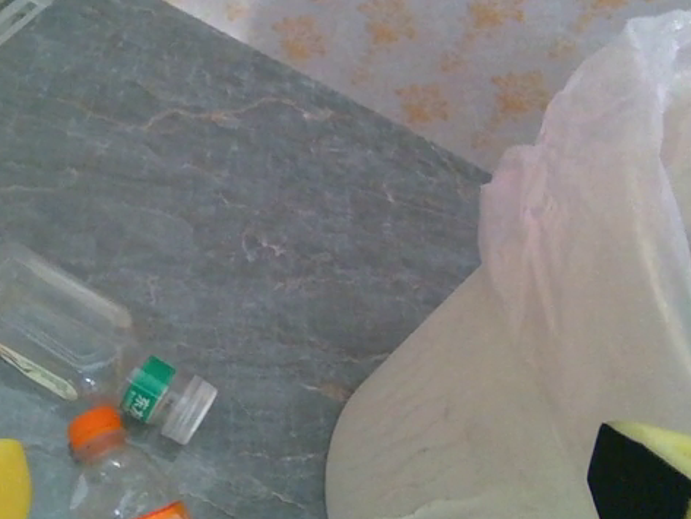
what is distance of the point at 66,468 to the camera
34.0 centimeters
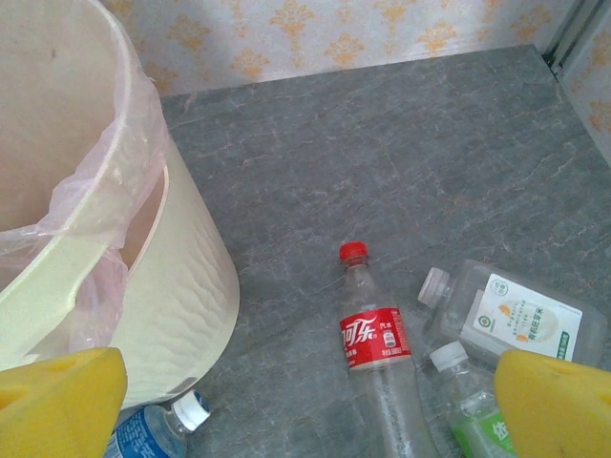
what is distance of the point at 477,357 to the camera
37.2 centimeters
